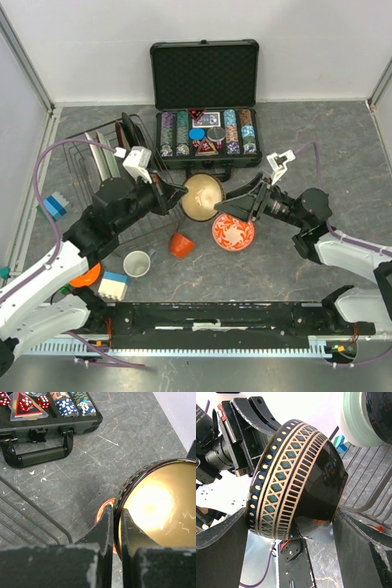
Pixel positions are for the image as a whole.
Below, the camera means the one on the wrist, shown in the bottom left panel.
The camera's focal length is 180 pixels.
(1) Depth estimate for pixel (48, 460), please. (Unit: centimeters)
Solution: Around 38.1 cm.
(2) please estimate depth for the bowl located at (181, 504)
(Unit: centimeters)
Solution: It's 16.7 cm away.
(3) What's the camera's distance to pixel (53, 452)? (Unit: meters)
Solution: 0.380 m.
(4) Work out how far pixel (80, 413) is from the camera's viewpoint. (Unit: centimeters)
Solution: It's about 41.0 cm away.
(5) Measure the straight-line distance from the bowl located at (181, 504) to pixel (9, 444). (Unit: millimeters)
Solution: Just about 292 mm.
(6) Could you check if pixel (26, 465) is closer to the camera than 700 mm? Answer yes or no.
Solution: Yes.
